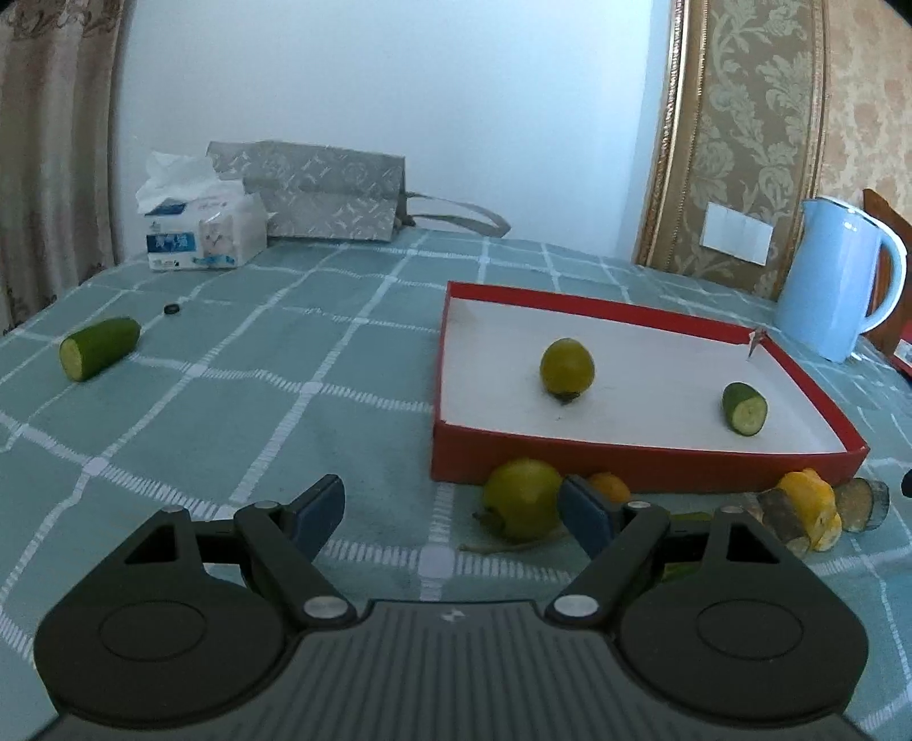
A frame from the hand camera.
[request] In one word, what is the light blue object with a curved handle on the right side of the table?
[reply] Jug
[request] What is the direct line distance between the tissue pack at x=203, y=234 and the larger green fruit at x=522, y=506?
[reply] roughly 0.431 m
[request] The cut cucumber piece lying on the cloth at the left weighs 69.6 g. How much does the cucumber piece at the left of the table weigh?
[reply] 69.6 g
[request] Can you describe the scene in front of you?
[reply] I'm looking across a table covered with a green cloth with white lines. There is a white tray or box with red sides, with fruit and cut cucumber in and around it. A tissue pack and a grey patterned bag sit towards the back, near a pale wall.
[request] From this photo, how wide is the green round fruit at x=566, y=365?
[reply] roughly 0.037 m
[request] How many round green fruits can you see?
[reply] You can see two round green fruits.
